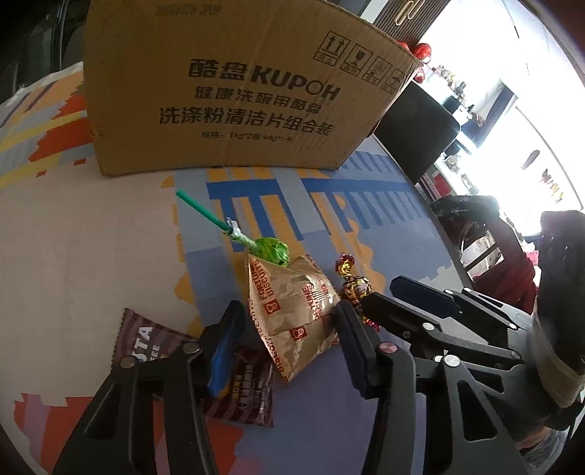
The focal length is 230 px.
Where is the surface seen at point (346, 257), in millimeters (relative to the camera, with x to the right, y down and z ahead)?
(40, 6, 158)

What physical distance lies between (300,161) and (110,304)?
0.624 feet

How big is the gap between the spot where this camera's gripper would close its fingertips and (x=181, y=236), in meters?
0.083

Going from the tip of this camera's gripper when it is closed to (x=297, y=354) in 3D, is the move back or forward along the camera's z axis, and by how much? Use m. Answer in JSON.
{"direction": "back", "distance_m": 0.038}

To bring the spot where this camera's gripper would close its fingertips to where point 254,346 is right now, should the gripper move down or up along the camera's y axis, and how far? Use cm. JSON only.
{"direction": "down", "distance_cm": 2.1}

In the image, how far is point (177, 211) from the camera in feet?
0.465

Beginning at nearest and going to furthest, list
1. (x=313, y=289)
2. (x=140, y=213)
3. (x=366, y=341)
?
(x=366, y=341) < (x=313, y=289) < (x=140, y=213)

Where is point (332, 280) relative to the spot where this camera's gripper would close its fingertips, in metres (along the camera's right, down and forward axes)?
(0.032, -0.011, 0.032)

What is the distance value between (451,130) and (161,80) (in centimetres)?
70.4

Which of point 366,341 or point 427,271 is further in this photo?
point 427,271

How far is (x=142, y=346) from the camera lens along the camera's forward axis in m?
0.091

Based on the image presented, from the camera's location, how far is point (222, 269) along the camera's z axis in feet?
0.446

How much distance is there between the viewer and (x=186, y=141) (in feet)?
0.438

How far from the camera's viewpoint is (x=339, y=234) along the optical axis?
0.617 ft

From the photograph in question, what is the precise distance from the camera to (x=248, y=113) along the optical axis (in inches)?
5.11

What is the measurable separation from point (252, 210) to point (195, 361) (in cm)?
12.0

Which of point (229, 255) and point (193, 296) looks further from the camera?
point (229, 255)

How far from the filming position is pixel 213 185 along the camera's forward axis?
0.163 m

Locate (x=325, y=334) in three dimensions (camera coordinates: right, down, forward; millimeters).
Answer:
(17, 42, 103)

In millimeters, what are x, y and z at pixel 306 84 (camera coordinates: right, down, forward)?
(11, -108, 119)

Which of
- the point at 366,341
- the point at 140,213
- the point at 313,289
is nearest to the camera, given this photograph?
the point at 366,341

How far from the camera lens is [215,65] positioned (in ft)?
0.291

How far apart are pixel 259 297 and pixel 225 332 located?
0.021 m

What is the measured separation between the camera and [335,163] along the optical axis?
8.51 inches

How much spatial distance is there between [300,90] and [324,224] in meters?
0.109

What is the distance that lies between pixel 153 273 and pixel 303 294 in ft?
0.295
